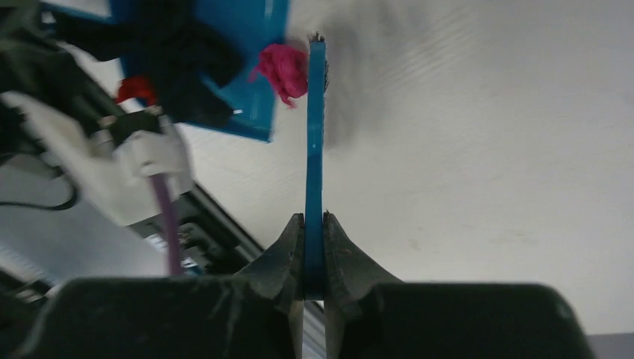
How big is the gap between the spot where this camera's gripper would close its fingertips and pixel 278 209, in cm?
19.2

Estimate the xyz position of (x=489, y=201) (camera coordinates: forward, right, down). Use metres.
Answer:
(0.272, 0.149, 0.020)

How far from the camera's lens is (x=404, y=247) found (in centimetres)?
33.0

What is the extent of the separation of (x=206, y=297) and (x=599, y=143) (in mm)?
284

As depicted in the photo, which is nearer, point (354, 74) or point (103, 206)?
point (103, 206)

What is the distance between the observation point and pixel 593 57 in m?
0.191

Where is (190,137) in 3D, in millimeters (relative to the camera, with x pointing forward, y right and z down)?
(302, -116, -38)

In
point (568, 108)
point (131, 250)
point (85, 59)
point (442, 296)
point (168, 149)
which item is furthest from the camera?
point (131, 250)

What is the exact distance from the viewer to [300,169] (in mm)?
295

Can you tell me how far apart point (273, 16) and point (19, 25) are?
0.445ft

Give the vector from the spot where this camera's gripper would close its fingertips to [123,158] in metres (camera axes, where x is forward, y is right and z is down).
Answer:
(-0.004, -0.085, -0.027)

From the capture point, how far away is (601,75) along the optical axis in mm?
196

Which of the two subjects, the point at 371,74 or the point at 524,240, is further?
the point at 524,240

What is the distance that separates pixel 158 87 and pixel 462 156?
0.773 feet

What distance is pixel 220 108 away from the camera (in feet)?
0.785

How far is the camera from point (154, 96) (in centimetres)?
24.2

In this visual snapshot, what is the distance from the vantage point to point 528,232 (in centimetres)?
28.3

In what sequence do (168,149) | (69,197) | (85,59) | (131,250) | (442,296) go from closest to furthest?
(442,296), (168,149), (85,59), (69,197), (131,250)

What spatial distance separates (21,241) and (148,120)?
0.568 metres

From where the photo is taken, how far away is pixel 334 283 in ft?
0.236

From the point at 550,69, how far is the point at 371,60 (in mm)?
112

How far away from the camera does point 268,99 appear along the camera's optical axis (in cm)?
25.7

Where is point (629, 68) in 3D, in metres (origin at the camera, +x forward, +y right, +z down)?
(0.190, 0.188, -0.065)

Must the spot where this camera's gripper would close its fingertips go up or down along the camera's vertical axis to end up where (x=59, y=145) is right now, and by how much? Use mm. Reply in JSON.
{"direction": "up", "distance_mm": 33}

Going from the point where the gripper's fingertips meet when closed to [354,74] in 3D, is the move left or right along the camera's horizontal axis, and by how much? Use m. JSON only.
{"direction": "right", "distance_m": 0.030}

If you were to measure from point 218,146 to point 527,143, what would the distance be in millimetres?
254

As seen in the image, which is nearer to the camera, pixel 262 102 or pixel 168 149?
pixel 168 149
